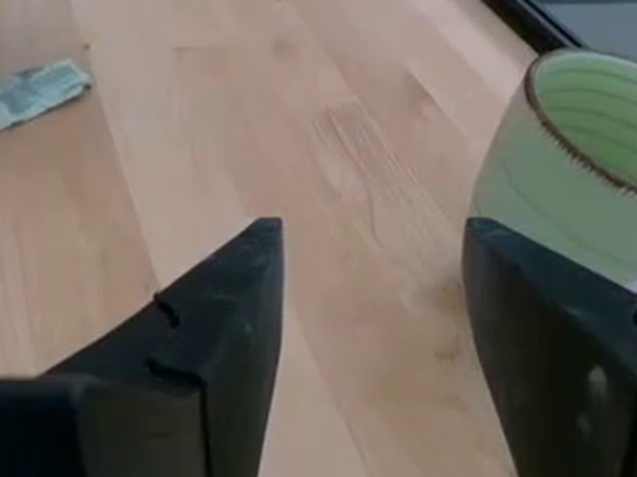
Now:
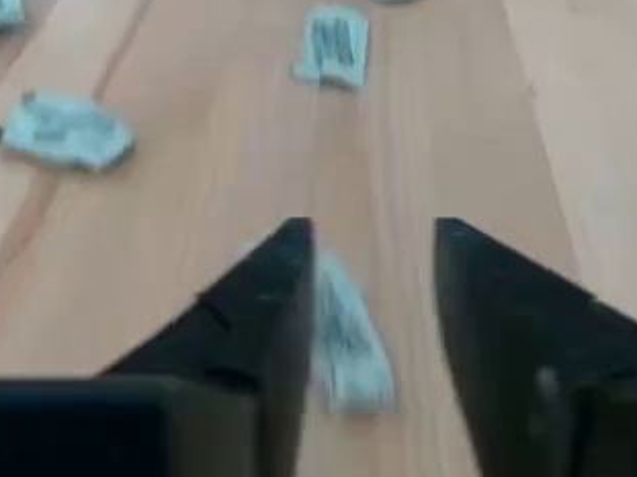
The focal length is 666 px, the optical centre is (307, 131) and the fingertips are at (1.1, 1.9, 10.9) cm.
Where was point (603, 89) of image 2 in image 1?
[146, 36]
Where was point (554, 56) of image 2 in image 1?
[106, 15]
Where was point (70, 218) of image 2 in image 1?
out of view
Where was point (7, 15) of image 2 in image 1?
out of view
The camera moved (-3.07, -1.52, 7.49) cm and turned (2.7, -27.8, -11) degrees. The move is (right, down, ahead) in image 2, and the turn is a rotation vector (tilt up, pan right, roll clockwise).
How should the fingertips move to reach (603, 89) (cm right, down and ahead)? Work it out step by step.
Same point in image 1: (146, 36)
Lens distortion: small
Corrected for the turn = (146, 36) rotated by (-2.7, 27.8, 11) degrees = (492, 70)
Parallax in x = 492 - 603 = -111 px
Pixels from centre = 492 - 307 = 185 px
Depth = (focal length × move right - pixels from centre × move ahead) / parallax = (666 × (-3.07) - 185 × 7.49) / (-111) = (-2044.62 - 1385.65) / (-111) = -3430.27 / (-111) = 30.9 cm
Right of the camera = (x - centre x) × depth / focal length = (603 - 307) × 30.9 / 666 = 13.7 cm
Down from the camera = (y - centre y) × depth / focal length = (89 - 131) × 30.9 / 666 = -1.9 cm
Offset = (right, down, depth) - fingertips = (13.7, -1.9, 30.9) - (1.1, 1.9, 10.9) = (12.6, -3.8, 20.0) cm
Between the fingers? no
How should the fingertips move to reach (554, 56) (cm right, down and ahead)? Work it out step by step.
Same point in image 1: (106, 15)
Lens distortion: small
Corrected for the turn = (106, 15) rotated by (-2.7, 27.8, 11) degrees = (457, 45)
Parallax in x = 457 - 554 = -97 px
Pixels from centre = 457 - 307 = 150 px
Depth = (focal length × move right - pixels from centre × move ahead) / parallax = (666 × (-3.07) - 150 × 7.49) / (-97) = (-2044.62 - 1123.5) / (-97) = -3168.12 / (-97) = 32.7 cm
Right of the camera = (x - centre x) × depth / focal length = (554 - 307) × 32.7 / 666 = 12.1 cm
Down from the camera = (y - centre y) × depth / focal length = (56 - 131) × 32.7 / 666 = -3.7 cm
Offset = (right, down, depth) - fingertips = (12.1, -3.7, 32.7) - (1.1, 1.9, 10.9) = (11.0, -5.6, 21.8) cm
Between the fingers? no
